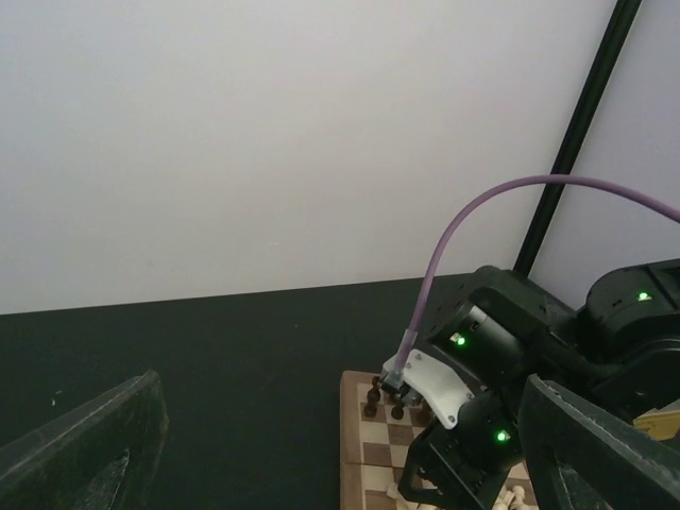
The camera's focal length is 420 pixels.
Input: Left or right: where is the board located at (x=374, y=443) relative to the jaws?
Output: right
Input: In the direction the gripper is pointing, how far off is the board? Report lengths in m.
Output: 0.256 m
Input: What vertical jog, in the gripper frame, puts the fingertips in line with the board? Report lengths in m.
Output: 0.314 m down
